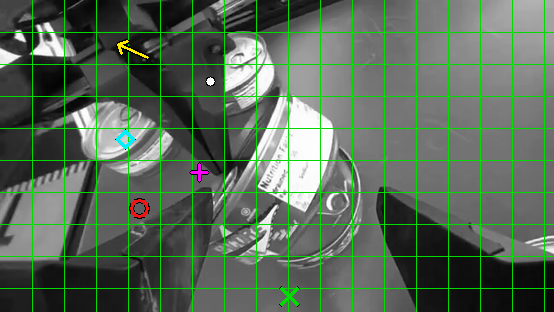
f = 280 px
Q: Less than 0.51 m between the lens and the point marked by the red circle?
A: yes
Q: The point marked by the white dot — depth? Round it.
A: 0.15 m or so.
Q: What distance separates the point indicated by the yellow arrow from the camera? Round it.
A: 0.13 m or so.
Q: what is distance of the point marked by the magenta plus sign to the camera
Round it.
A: Close to 0.25 m.
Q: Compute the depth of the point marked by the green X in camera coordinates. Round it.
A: Around 0.18 m.
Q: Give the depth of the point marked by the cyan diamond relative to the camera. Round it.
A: Looks like 0.24 m.
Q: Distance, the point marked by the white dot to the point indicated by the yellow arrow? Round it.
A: Roughly 0.04 m in a straight line.
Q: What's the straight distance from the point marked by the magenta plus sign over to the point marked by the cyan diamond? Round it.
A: Around 0.07 m.
